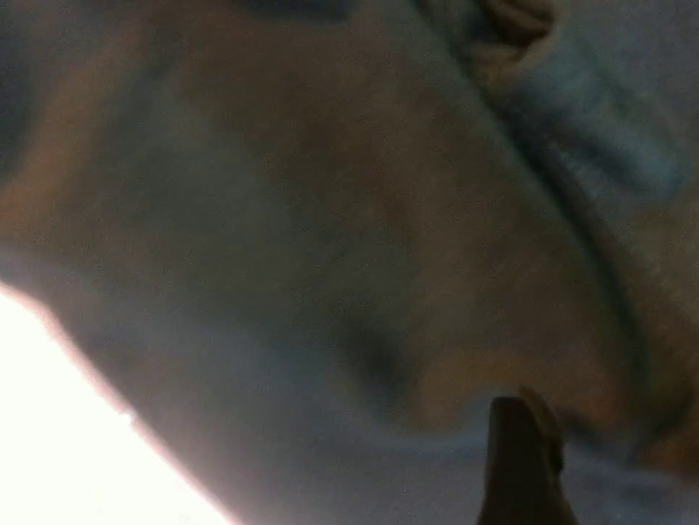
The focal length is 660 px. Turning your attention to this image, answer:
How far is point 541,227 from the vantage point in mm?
130

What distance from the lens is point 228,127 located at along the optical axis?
141 mm

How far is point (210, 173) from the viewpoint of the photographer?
0.467 ft

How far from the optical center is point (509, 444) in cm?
9.2

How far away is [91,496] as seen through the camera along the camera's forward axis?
0.586 feet

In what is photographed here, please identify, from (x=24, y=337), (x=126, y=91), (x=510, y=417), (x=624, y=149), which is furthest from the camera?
(x=24, y=337)

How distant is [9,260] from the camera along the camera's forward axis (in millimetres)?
154

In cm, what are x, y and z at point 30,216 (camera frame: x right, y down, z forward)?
(-6.9, -1.0, 15.0)

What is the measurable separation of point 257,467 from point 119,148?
79mm

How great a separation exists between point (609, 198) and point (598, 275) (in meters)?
0.015

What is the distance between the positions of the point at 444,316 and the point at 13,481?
0.415 feet

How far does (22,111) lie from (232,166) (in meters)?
0.048

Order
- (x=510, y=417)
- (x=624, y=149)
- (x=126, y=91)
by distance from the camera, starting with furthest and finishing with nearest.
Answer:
1. (x=126, y=91)
2. (x=624, y=149)
3. (x=510, y=417)

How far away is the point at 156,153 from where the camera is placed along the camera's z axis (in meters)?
0.144

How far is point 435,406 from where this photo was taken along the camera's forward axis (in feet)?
0.464

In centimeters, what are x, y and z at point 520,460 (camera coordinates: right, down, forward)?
(2.4, 2.7, 8.9)

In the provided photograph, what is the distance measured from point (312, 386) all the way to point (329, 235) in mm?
34

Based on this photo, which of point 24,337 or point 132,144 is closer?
point 132,144

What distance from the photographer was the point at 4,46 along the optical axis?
0.147 m

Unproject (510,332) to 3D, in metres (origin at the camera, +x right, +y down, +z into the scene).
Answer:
(0.033, 0.014, 0.134)

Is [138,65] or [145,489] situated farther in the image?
[145,489]

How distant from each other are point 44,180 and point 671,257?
0.131 m

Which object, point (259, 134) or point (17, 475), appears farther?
point (17, 475)
